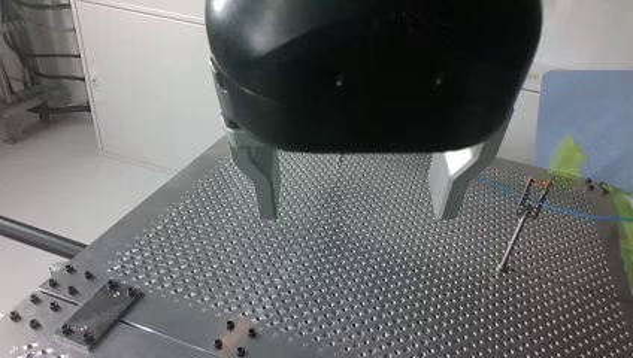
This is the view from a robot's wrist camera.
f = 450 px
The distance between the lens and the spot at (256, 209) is 0.78 metres.
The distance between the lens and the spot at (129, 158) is 2.05 metres.
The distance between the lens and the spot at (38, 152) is 2.05 metres.
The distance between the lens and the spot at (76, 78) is 2.15 metres.
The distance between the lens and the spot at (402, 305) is 0.64 metres.
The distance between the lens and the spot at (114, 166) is 2.03 metres.
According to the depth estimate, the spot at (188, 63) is 1.70 metres from the camera.
